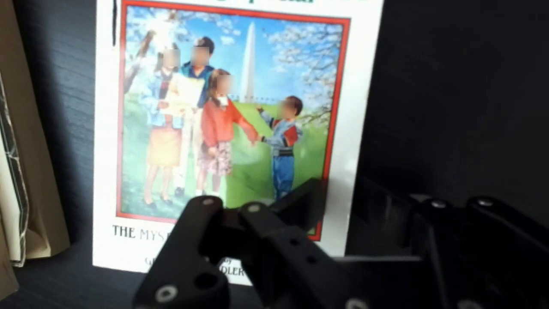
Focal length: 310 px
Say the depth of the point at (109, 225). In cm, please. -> Roughly 16.4 cm
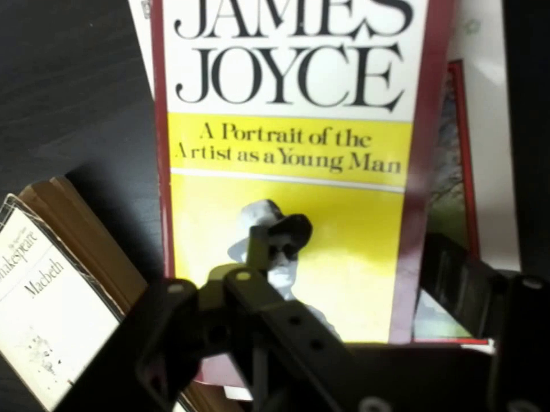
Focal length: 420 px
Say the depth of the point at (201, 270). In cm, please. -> Roughly 17.2 cm
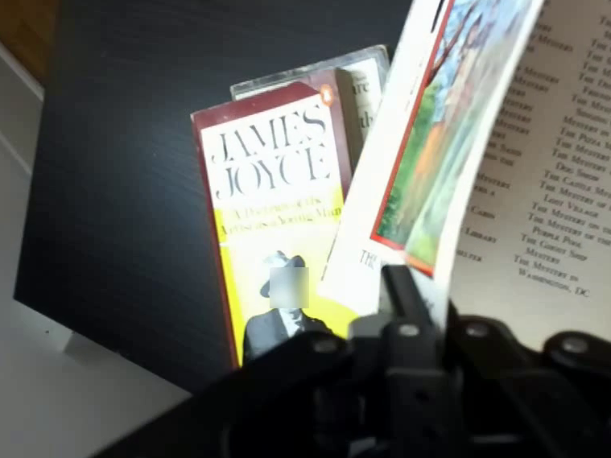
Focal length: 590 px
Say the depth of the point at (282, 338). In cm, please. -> Roughly 34.8 cm
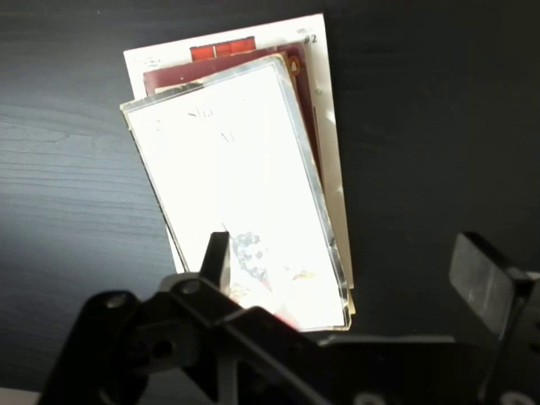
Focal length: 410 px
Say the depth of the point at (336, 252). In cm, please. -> Roughly 27.1 cm
